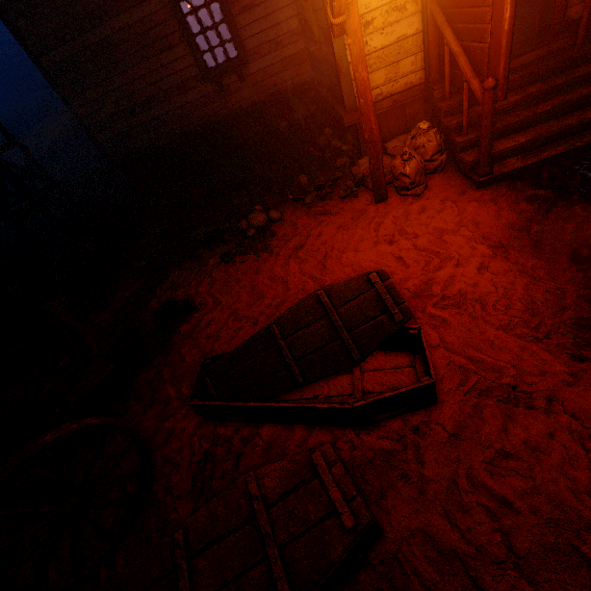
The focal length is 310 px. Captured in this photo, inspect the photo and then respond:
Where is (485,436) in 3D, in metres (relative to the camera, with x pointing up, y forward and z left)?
(-0.94, 2.05, -1.26)

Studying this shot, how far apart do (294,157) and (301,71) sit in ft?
8.54

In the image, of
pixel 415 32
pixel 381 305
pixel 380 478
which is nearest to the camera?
pixel 380 478

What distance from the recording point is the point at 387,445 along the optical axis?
2.20m

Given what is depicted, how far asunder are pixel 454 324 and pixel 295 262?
2150mm

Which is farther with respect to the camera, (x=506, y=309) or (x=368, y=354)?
(x=506, y=309)

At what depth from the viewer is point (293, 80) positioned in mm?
7755

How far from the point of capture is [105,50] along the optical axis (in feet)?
23.2

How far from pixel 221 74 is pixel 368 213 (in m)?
5.89

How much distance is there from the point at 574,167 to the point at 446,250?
6.36 ft

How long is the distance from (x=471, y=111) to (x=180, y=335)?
483 centimetres

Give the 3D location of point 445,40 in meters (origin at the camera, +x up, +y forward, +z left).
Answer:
(3.10, 3.80, -1.82)

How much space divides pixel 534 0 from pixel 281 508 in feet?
28.8

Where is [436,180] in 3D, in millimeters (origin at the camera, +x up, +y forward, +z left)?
(1634, 4418, -2006)

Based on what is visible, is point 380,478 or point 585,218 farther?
point 585,218

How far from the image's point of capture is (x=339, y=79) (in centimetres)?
449

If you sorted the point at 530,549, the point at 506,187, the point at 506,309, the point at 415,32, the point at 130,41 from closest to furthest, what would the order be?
the point at 530,549, the point at 506,309, the point at 506,187, the point at 415,32, the point at 130,41

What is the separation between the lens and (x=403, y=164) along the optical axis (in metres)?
4.09

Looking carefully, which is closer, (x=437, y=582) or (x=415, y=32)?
(x=437, y=582)

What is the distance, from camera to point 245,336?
3.50 metres

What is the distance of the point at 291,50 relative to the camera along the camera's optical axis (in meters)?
7.36

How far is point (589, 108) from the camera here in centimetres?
387

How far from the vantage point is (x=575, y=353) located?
2236 millimetres
